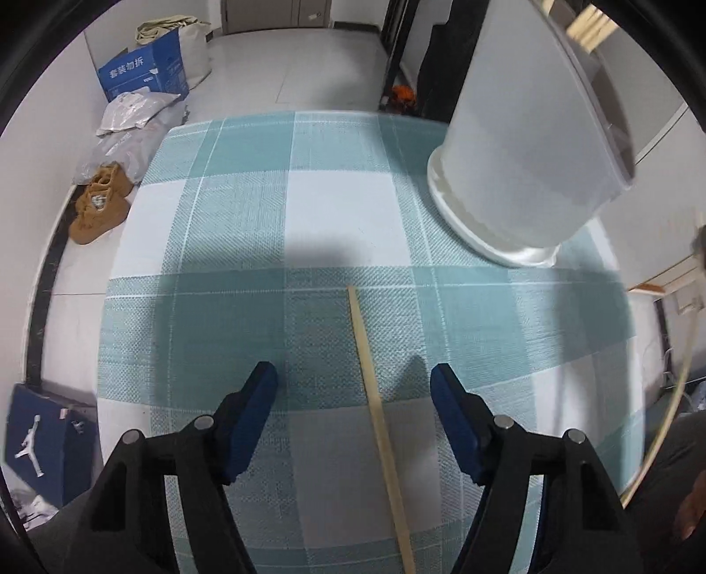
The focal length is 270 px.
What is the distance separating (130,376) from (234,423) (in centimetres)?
8.8

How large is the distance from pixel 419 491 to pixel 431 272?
12.0 centimetres

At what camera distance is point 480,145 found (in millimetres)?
108

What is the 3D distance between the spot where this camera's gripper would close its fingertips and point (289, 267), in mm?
63

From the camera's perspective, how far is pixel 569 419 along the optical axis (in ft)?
0.422

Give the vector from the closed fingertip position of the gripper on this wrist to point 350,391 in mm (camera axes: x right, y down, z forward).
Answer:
(-1, 8, -7)

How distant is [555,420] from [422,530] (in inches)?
4.27

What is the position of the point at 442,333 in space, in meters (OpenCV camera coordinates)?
(0.048, 0.017, 0.139)

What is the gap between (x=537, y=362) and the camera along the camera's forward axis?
0.140m

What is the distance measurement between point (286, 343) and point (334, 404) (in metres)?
0.037

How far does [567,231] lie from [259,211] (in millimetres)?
181

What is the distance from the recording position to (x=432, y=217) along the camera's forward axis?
6.55 inches

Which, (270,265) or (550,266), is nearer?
(270,265)

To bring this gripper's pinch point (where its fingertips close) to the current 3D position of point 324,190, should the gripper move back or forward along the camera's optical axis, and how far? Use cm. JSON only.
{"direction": "forward", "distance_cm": 3.1}

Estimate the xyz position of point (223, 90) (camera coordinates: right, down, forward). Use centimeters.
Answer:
(-56.8, -92.7, 82.4)

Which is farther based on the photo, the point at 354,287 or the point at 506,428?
the point at 354,287

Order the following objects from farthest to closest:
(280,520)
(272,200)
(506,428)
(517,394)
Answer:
1. (272,200)
2. (517,394)
3. (280,520)
4. (506,428)

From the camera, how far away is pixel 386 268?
14.8 centimetres

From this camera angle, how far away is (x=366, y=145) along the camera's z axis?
0.598ft

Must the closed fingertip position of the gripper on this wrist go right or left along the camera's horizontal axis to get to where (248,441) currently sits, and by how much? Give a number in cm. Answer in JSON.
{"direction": "left", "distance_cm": 3.5}

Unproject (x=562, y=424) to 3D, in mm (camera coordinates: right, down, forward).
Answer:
(141, 82, 127)

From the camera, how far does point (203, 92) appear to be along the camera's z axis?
2.664ft

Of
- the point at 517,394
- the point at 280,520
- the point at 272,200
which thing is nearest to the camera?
the point at 280,520

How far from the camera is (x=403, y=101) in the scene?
78.0 cm

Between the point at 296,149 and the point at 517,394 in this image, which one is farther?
the point at 296,149

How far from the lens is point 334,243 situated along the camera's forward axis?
0.149m

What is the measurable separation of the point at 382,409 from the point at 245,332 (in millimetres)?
76
